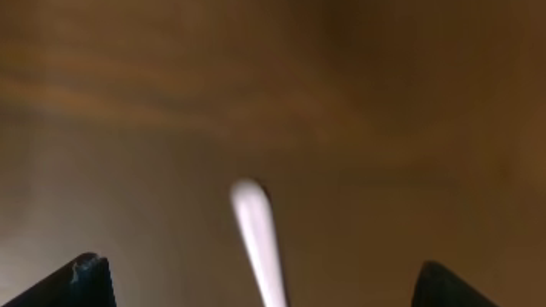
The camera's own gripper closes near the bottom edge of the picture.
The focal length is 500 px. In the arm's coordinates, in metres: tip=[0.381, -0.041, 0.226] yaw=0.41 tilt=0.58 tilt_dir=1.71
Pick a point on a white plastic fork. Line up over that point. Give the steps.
White plastic fork: at (252, 207)
Going straight down, the gripper lands at: (195, 215)
Gap right in the picture: about 0.037 m
Gap up in the picture: about 0.005 m
Picture right, in the arm's axes = (cos(yaw), sin(yaw)) = (cos(0.41), sin(0.41)) = (0.917, 0.399)
Picture up, in the arm's axes = (-sin(yaw), cos(yaw)) = (-0.399, 0.917)
Move = gap right * picture right + gap up * picture up = 0.037 * (0.917, 0.399) + 0.005 * (-0.399, 0.917) = (0.032, 0.019) m
Goal = tip + move = (0.381, -0.041) + (0.032, 0.019) = (0.413, -0.022) m
Length of the move = sqrt(0.032^2 + 0.019^2) = 0.037 m
Lined up to begin with (within 0.02 m)? 0.037 >= 0.02, so no
